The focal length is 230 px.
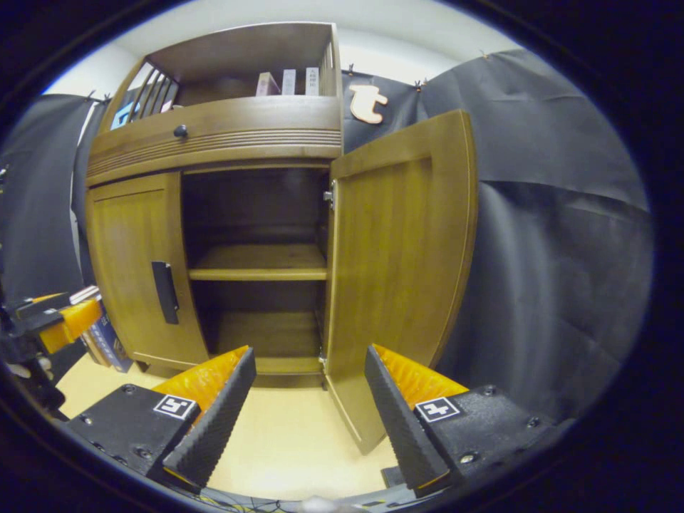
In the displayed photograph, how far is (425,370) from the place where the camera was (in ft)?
0.352

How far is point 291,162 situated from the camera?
0.347 metres

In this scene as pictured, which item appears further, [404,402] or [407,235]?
[407,235]

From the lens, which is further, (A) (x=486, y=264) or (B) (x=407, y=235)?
(A) (x=486, y=264)

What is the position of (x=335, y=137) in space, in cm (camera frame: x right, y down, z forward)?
(-0.4, -23.3, 34.7)

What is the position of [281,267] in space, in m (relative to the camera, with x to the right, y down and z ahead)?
(-0.116, 0.024, 0.424)

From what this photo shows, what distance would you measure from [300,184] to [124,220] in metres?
0.479

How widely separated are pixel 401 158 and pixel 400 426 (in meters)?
0.212

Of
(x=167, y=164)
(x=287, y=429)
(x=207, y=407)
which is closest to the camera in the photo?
(x=207, y=407)

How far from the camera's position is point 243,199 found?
0.602m

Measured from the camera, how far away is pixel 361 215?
11.08 inches

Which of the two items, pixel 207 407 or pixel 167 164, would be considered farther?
pixel 167 164

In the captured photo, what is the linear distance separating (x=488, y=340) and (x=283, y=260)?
2.510 ft

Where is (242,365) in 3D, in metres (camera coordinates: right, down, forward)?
(-0.057, 0.074, 0.112)

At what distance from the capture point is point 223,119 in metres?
0.294

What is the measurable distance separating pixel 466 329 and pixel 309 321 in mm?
630

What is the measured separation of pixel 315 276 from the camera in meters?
0.403

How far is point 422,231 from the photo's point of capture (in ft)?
0.564

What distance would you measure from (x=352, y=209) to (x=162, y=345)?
53.9 cm

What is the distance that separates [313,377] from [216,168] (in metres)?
0.646

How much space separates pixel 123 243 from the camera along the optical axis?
0.982 feet

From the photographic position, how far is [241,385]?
0.103 meters

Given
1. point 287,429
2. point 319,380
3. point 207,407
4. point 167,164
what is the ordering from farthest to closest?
point 319,380 → point 287,429 → point 167,164 → point 207,407
